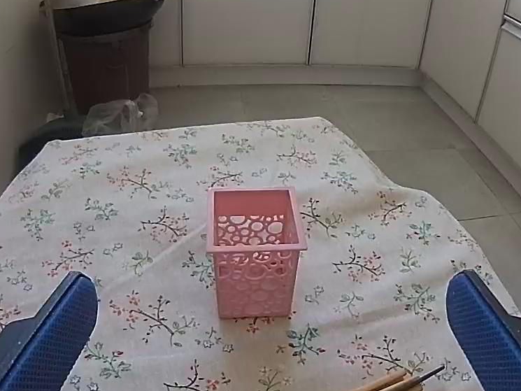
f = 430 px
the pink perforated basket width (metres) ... 0.070
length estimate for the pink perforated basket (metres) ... 0.118
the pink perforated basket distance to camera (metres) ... 0.350
